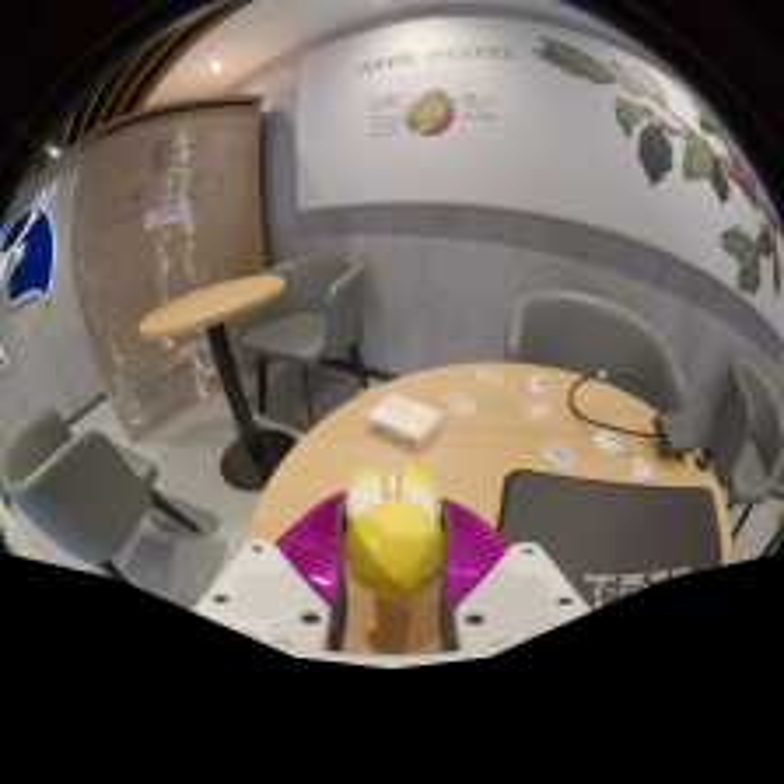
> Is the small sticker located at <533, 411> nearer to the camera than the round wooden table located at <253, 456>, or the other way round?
the small sticker
